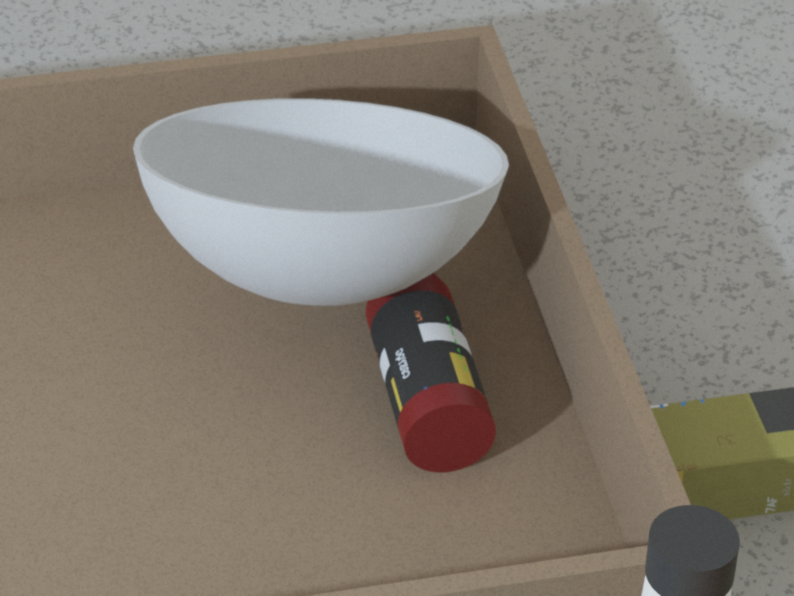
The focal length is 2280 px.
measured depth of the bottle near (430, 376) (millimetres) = 1082
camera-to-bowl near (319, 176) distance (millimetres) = 1189
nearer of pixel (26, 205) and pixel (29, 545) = pixel (29, 545)
